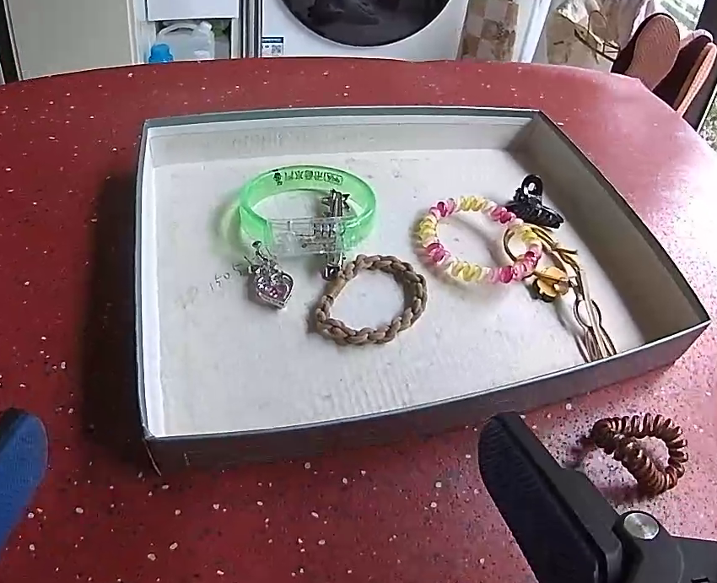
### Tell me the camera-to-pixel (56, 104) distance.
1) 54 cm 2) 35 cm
2

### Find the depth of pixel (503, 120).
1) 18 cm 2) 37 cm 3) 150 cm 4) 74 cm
2

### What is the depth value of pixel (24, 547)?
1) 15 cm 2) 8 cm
1

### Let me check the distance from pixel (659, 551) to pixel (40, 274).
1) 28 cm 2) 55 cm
1

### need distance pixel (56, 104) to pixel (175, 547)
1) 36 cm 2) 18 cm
1

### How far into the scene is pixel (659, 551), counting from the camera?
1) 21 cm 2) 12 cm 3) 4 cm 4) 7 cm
4

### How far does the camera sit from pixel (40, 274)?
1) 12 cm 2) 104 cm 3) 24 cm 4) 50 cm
3

